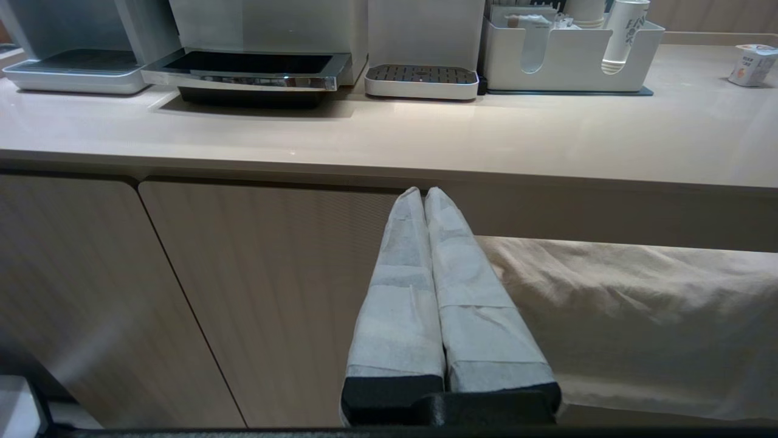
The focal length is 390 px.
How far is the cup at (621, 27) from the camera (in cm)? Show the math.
Actual size ≈ 5.2 cm
Opposite edges: (606, 21), (636, 34)
Size in pixels = √((636 − 606)² + (34 − 21)²) = 33 px
Distance from the camera = focal length × actual size ÷ size in pixels = 390 × 5.2 ÷ 33 = 61.5 cm
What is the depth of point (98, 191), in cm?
53.7
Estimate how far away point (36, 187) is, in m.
0.543
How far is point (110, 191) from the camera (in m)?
0.535
